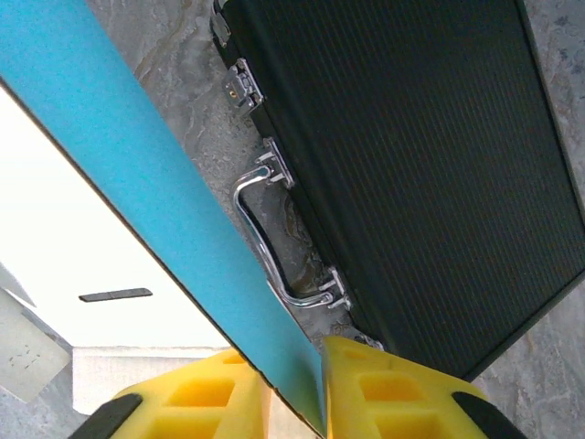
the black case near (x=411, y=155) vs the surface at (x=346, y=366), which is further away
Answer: The black case near (x=411, y=155) is more distant.
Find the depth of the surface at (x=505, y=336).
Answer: The camera is 25.6 centimetres from the surface at (x=505, y=336).
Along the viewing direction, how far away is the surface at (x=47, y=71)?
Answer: It's about 4.3 centimetres away.
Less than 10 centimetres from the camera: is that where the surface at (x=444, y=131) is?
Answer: no
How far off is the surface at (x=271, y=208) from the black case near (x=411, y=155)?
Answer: My estimate is 10.1 centimetres.
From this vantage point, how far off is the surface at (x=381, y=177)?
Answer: It's 21.3 centimetres away.
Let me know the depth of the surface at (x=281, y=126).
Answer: It's 20.1 centimetres away.
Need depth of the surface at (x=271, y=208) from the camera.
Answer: Estimated at 25.8 centimetres.
